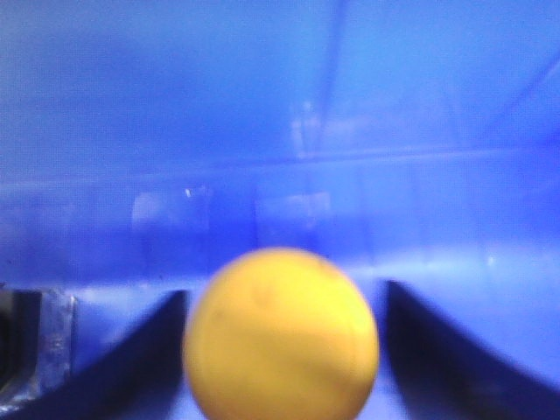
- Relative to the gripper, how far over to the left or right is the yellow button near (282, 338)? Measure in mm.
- left: 2mm
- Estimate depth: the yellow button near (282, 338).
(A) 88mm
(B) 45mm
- A
